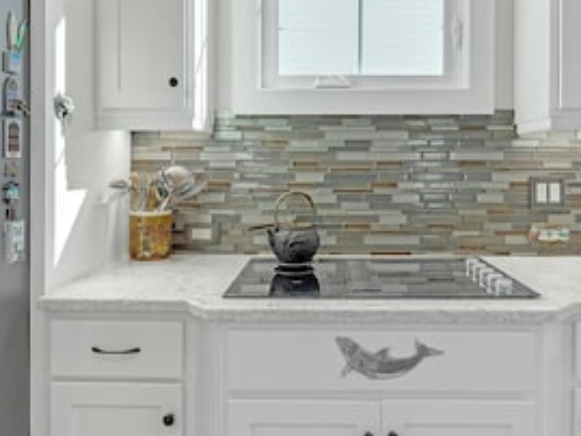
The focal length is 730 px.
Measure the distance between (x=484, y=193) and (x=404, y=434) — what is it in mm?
1039

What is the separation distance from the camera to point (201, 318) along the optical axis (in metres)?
1.82

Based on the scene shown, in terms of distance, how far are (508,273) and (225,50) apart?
1214 millimetres

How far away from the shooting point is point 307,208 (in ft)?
8.40

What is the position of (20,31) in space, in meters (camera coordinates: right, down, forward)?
(-0.68, -0.47, 1.82)

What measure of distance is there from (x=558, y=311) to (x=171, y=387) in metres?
0.98

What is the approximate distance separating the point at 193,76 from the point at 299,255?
2.09 ft

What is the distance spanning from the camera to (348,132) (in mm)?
2536

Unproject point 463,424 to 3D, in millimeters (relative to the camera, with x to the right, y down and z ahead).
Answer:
(420, 496, 1779)

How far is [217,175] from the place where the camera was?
2.57 meters

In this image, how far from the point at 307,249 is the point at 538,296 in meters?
0.68

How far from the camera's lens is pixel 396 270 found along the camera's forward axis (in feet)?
7.49

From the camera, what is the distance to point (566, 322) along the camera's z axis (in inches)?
71.5

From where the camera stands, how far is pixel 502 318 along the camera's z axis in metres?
1.75

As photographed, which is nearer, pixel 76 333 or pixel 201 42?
pixel 76 333

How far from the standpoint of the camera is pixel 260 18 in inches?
98.2

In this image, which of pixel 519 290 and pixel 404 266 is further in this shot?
pixel 404 266

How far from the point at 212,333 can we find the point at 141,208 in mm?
812

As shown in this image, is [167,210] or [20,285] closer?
[20,285]

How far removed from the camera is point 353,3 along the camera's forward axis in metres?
2.50

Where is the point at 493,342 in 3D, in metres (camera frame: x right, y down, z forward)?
(0.49, 0.30, 1.77)
